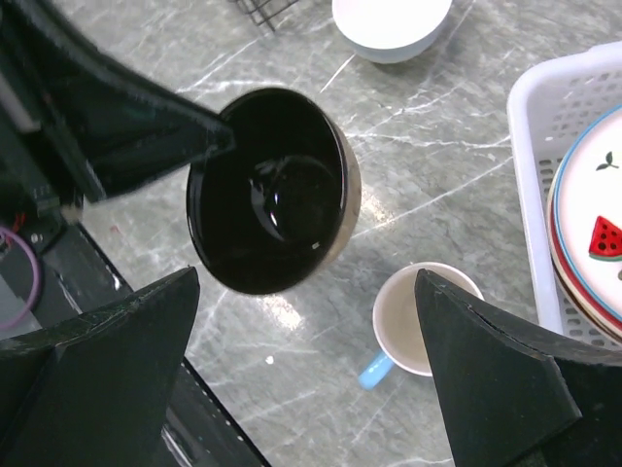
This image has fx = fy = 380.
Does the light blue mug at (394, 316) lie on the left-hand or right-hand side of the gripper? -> Right, no doubt.
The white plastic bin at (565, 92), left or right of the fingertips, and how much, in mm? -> Roughly 201 mm to the right for the white plastic bin.
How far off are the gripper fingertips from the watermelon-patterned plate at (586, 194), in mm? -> 272 mm in a straight line.
